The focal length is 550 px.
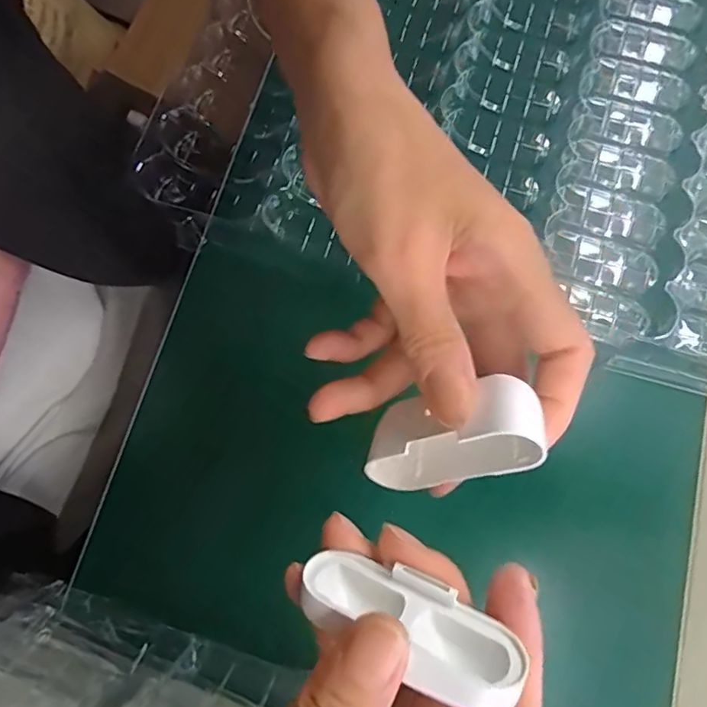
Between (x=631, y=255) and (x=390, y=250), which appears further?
(x=631, y=255)

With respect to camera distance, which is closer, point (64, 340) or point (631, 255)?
point (631, 255)

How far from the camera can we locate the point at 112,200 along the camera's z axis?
297mm

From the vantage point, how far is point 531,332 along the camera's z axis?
18.7 cm

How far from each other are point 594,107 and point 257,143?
0.208 metres

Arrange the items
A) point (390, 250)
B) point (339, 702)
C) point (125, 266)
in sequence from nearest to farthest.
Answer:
point (339, 702), point (390, 250), point (125, 266)

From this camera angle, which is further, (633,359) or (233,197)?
(233,197)

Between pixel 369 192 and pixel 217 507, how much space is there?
0.230 meters

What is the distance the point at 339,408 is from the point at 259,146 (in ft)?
0.663

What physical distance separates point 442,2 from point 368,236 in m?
0.270

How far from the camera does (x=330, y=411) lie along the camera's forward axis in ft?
0.658

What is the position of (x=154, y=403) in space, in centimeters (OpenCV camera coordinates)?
(-11.8, 2.9, 34.0)

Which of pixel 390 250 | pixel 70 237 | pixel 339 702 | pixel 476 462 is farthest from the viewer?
pixel 70 237

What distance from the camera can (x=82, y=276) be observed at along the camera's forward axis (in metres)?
0.306

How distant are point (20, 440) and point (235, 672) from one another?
0.606 feet

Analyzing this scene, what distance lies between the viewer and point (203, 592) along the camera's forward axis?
310 millimetres

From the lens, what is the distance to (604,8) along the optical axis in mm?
335

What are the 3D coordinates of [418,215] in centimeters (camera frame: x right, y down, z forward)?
(2.0, -4.2, 16.5)

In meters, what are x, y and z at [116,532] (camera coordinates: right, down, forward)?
(-0.127, 0.095, 0.314)

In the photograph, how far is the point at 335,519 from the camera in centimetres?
18.3

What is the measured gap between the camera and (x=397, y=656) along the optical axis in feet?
0.470

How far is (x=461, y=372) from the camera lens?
0.181 metres
